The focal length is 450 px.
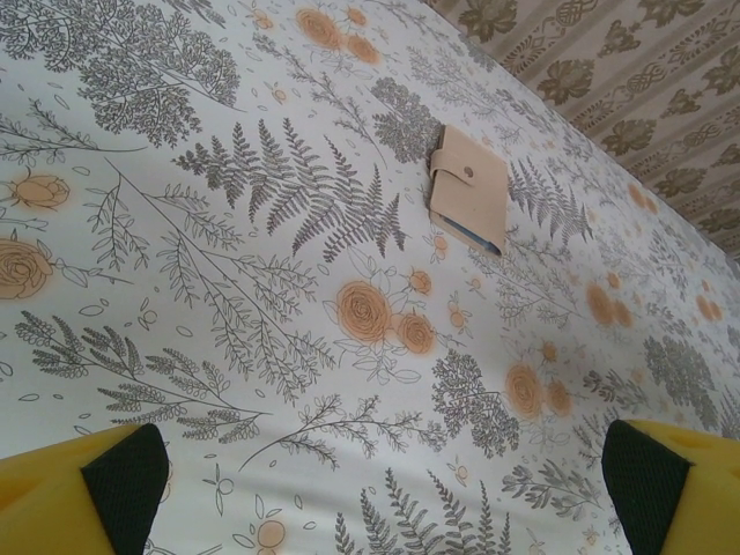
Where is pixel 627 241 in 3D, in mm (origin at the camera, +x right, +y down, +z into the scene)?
(313, -46, 554)

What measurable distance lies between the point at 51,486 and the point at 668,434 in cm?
10.2

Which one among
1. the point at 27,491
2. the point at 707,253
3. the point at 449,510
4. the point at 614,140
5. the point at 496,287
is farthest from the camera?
the point at 707,253

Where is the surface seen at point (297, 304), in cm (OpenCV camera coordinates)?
(-4.3, 1.5, 25.5)

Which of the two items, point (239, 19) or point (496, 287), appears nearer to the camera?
point (239, 19)

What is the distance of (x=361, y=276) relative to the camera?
0.290 meters

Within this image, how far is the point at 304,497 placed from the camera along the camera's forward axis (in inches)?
8.57

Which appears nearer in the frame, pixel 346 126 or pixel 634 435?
pixel 634 435

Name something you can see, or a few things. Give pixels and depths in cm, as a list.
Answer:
- holder (472, 191): 37.5 cm

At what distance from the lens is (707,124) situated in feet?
1.980

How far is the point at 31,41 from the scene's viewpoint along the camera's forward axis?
0.738 feet

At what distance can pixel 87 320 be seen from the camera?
0.633 feet

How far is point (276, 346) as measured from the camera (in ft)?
0.784

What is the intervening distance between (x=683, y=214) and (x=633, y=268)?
321 mm

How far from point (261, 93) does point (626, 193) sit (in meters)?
0.523

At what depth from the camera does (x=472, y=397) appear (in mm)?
305

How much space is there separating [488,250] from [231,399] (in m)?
0.245

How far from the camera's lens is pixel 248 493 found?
0.668ft
